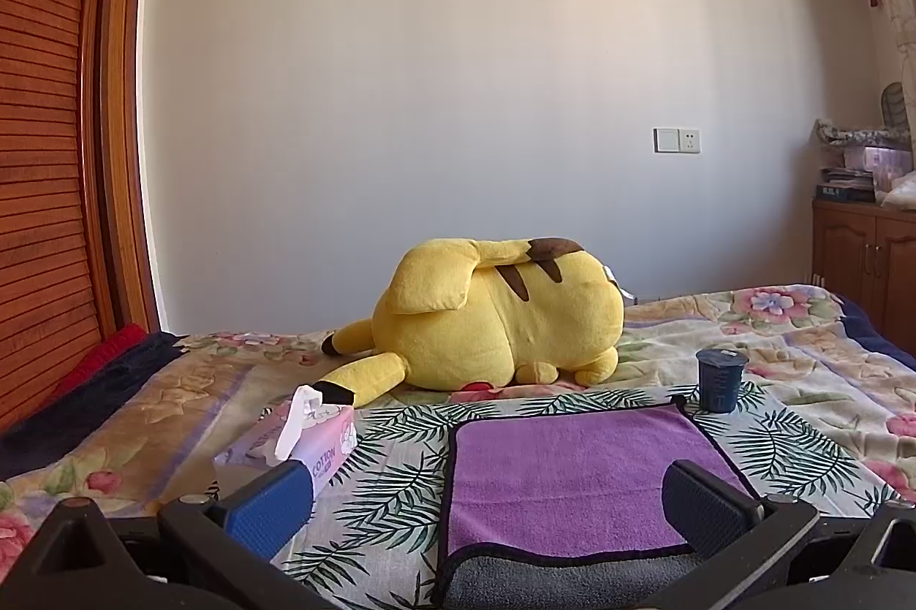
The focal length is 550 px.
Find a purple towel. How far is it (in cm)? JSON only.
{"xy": [557, 487], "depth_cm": 48.1}
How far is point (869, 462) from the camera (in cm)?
49.2
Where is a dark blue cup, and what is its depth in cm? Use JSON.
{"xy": [719, 368], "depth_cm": 59.9}
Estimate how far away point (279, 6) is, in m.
1.48
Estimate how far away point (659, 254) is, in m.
1.79
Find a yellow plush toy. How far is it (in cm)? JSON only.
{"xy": [468, 312], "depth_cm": 75.9}
